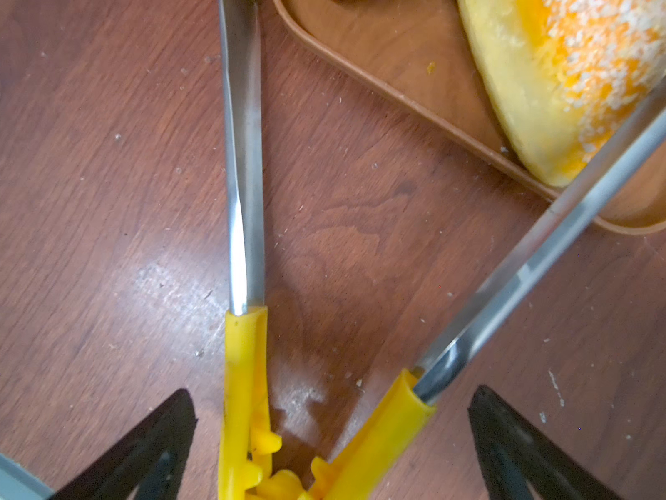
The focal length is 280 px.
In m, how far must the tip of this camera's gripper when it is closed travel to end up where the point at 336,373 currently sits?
0.041

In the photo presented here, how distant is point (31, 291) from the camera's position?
0.427ft

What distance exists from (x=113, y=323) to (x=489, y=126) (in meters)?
0.201

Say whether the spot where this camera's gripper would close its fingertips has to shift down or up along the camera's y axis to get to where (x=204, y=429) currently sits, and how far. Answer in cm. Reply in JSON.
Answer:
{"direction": "down", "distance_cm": 3.0}

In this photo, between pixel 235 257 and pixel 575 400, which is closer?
pixel 235 257

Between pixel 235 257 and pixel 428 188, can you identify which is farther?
pixel 428 188

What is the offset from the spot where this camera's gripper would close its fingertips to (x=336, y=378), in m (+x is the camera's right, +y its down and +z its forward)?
(0.001, 0.008, 0.040)

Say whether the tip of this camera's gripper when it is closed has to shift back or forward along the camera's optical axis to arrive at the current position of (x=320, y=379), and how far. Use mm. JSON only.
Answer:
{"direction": "forward", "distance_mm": 40}

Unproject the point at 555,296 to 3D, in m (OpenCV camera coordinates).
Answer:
(0.112, 0.022, 0.141)

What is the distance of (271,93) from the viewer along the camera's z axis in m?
0.134

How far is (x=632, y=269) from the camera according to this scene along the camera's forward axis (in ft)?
0.468

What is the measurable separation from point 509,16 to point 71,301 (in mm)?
219

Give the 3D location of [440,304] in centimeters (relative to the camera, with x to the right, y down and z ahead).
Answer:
(5.3, 2.5, 13.8)

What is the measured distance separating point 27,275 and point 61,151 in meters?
0.056

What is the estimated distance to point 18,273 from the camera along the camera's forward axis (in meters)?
0.130

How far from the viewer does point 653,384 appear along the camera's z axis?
144 millimetres

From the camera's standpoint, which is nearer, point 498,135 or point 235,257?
point 235,257

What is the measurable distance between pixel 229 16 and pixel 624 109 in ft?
0.529

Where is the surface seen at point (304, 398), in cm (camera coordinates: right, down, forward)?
(-1.4, 6.6, 13.5)

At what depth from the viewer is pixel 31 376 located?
0.429 ft

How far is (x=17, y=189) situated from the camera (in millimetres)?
129

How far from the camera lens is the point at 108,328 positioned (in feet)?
0.433

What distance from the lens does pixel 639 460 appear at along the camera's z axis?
0.144m

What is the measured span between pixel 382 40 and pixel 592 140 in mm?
98

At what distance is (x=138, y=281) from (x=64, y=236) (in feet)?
0.128
